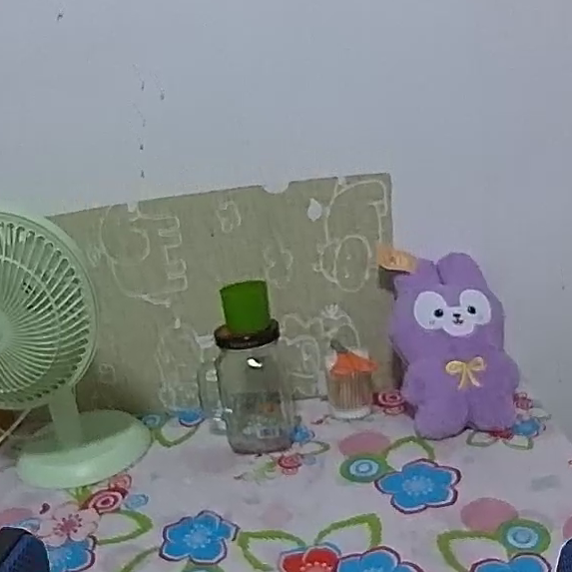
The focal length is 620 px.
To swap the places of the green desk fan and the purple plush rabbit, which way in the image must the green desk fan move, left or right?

right

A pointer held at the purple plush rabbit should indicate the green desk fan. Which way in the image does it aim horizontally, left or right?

left

